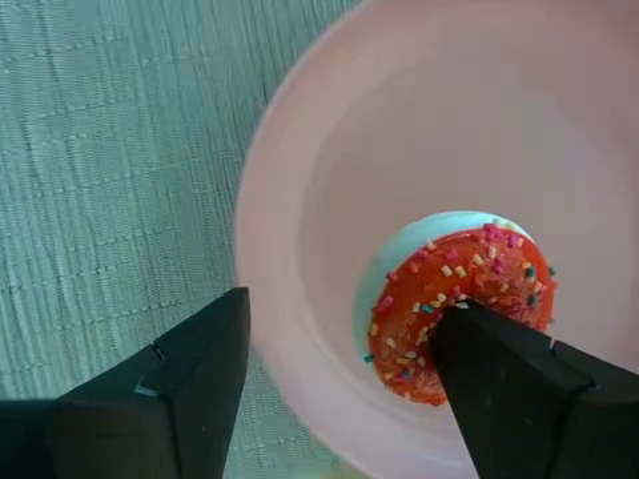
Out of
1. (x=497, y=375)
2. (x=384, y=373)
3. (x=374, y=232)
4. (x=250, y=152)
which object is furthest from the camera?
(x=374, y=232)

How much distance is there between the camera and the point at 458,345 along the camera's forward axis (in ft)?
0.297

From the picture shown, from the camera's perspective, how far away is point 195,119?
0.173m

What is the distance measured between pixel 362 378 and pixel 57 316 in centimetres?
12.5

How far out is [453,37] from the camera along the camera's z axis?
0.549ft

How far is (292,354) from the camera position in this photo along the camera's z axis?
0.512ft

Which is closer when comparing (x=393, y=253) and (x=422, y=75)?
(x=393, y=253)

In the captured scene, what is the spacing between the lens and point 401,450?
159 millimetres

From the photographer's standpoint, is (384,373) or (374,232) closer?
(384,373)

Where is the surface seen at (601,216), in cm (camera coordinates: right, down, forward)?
(11.6, -1.0, 18.1)

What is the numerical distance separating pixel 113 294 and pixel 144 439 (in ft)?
0.462

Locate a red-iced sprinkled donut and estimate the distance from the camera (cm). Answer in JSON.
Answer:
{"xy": [430, 282], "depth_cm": 9.2}

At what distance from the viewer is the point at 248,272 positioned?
0.502ft

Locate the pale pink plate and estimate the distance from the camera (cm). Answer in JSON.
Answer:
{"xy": [322, 173], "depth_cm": 16.2}

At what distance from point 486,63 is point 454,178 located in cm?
4.7

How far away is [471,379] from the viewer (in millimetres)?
86

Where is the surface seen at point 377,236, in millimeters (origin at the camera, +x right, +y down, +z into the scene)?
(22, -1, 171)

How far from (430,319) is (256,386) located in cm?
10.8

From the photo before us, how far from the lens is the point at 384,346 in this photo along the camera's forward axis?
98 mm
